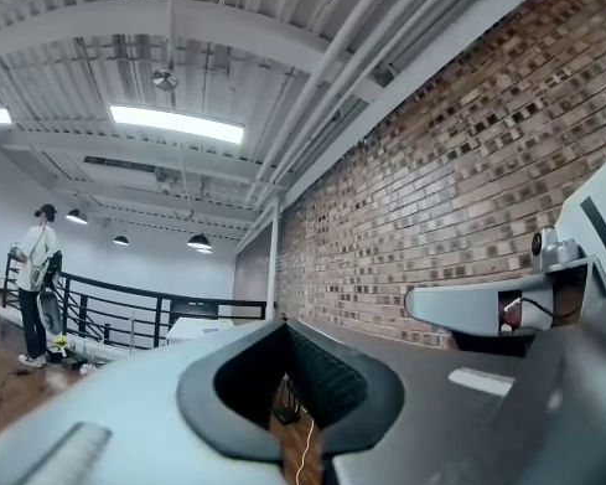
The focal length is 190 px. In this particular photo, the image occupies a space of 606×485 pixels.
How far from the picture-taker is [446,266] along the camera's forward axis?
77.1cm

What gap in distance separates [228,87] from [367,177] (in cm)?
160.0

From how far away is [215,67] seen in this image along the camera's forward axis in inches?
46.53

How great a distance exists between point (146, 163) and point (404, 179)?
3.025 meters

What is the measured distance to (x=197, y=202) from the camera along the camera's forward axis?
12.805 feet

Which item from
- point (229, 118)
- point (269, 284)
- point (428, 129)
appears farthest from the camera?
point (269, 284)

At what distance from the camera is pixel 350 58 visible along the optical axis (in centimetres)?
98.3

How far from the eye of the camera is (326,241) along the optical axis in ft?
5.668

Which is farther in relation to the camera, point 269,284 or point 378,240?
point 269,284

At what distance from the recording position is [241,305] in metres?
2.499

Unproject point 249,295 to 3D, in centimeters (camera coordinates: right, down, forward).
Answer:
(-127.3, 130.8, 437.3)

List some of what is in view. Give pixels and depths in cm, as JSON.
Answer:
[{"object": "table", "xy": [197, 326], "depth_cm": 159.0}]

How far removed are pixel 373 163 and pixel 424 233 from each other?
663 millimetres

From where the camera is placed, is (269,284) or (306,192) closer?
(306,192)

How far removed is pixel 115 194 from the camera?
2.998 m

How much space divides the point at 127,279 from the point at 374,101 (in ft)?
23.399

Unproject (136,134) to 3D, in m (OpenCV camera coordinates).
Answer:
(-2.292, -1.482, 1.790)

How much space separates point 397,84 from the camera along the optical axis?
1052 millimetres
